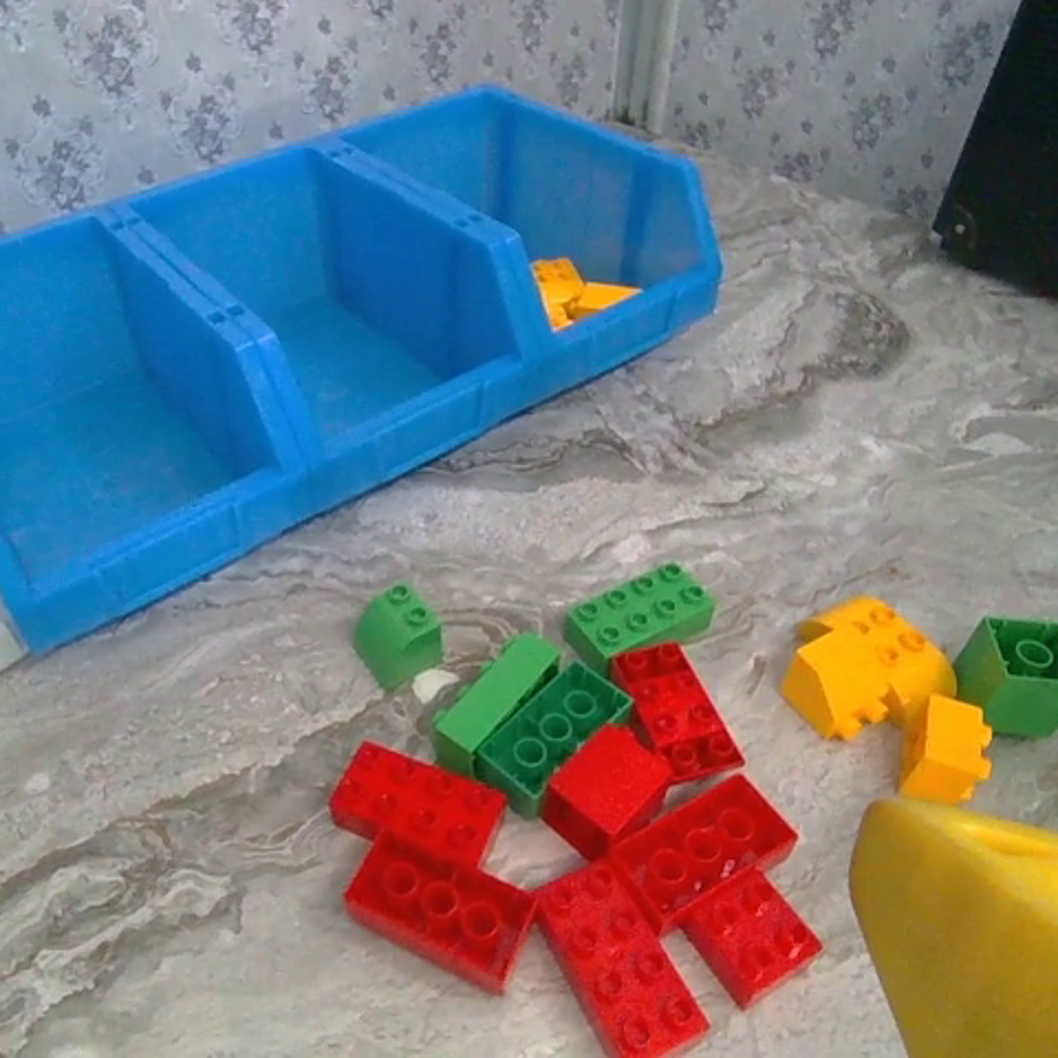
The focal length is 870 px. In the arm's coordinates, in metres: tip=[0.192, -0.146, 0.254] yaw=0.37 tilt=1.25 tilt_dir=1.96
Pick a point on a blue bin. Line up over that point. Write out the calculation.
Blue bin: pixel (106, 578)
Going straight down, the gripper lands: below the picture
Gap right in the picture ≈ -0.154 m
Gap up in the picture ≈ 0.233 m
Picture right, in the arm's axes = (cos(yaw), sin(yaw)) = (cos(0.37), sin(0.37)) = (0.932, 0.362)
Picture up, in the arm's axes = (-sin(yaw), cos(yaw)) = (-0.362, 0.932)
Move = gap right · picture right + gap up · picture up = -0.154 · (0.932, 0.362) + 0.233 · (-0.362, 0.932) = (-0.228, 0.161) m
Goal = tip + move = (0.192, -0.146) + (-0.228, 0.161) = (-0.036, 0.015) m
Distance to move = √((-0.228)² + 0.161²) = 0.279 m
Lined up already (within 0.02 m)? 0.279 ≥ 0.02, so no
